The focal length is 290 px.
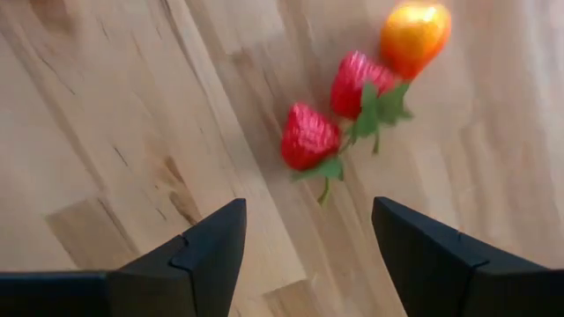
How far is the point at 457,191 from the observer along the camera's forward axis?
175 millimetres

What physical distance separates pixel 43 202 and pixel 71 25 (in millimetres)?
103

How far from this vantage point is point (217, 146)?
6.43 inches

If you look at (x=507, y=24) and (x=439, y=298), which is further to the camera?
(x=507, y=24)

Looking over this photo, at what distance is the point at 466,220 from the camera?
179 mm

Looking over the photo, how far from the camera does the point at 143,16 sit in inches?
5.80

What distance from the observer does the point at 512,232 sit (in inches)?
7.17

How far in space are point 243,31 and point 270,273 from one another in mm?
145

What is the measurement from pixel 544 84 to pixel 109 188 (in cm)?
26.0

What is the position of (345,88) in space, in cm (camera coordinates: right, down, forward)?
(2.8, -3.4, 13.8)

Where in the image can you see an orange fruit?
(414, 33)

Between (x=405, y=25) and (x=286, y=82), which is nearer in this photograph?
(x=405, y=25)

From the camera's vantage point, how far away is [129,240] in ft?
0.57

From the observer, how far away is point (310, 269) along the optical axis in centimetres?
18.2

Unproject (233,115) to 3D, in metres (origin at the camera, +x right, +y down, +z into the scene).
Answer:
(-0.030, -0.024, 0.160)

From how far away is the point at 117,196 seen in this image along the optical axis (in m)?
0.17

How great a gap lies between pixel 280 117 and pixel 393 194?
0.08m

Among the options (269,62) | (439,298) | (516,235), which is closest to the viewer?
(439,298)
